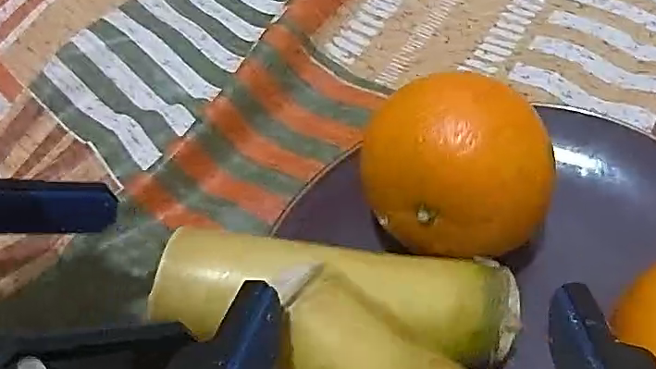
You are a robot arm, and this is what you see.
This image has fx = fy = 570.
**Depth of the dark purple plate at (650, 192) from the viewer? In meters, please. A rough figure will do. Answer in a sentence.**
The camera's distance to the dark purple plate at (650, 192) comes out to 0.21 metres.

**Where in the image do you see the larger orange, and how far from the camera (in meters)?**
(456, 162), 0.17 metres

